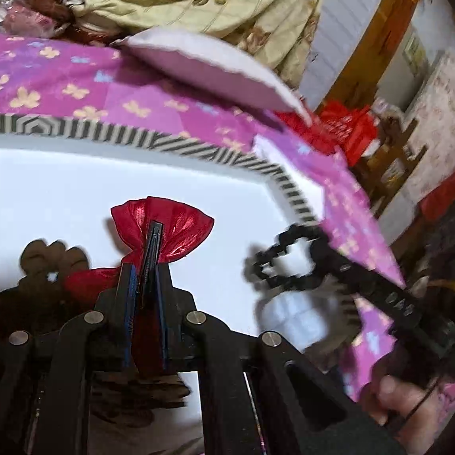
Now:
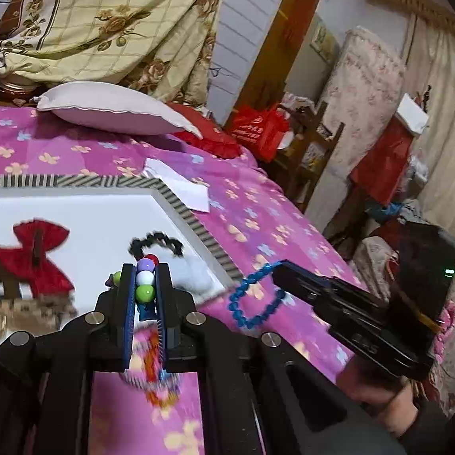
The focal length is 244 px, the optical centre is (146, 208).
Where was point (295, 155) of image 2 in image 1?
[377, 167]
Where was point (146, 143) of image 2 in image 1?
[250, 116]
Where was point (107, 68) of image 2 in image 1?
[204, 25]
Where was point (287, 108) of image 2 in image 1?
[378, 114]
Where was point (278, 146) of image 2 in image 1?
[363, 153]
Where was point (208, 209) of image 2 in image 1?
[323, 216]
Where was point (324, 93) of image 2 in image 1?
[411, 108]
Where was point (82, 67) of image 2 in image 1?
[174, 18]
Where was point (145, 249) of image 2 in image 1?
[265, 268]
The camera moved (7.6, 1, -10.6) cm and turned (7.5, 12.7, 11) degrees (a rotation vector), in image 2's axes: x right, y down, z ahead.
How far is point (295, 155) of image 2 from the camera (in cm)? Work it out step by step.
In image 1: (377, 167)
Lens distortion: too large to triangulate
Depth ≈ 117.4 cm
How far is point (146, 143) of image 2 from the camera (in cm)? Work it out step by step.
In image 1: (250, 116)
Lens distortion: too large to triangulate
Depth ≈ 62.6 cm
